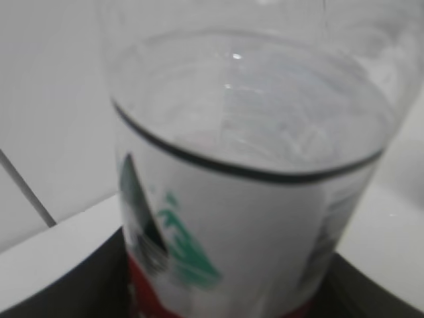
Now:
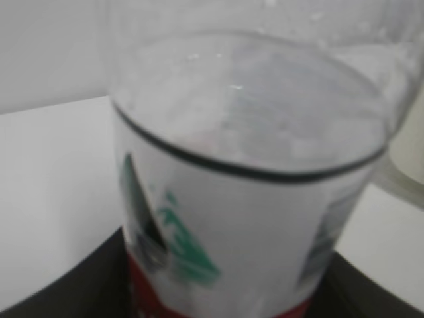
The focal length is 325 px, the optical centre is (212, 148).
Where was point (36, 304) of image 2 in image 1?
on the gripper
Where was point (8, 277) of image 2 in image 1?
out of view
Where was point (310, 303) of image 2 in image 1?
on the gripper
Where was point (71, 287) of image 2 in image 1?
on the gripper
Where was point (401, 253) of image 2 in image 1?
out of view
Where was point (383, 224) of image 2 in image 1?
out of view
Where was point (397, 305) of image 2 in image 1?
on the gripper
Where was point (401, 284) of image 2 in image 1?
out of view
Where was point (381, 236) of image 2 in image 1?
out of view
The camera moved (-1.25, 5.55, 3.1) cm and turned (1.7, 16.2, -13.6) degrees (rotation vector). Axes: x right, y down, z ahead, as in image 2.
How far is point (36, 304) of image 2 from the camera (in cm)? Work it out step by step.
Match in image 1: it moves with the camera, so can't triangulate
Estimated depth ≈ 6.8 cm
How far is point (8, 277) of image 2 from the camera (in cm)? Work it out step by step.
Match in image 1: out of view, so can't triangulate
Estimated depth ≈ 15.9 cm
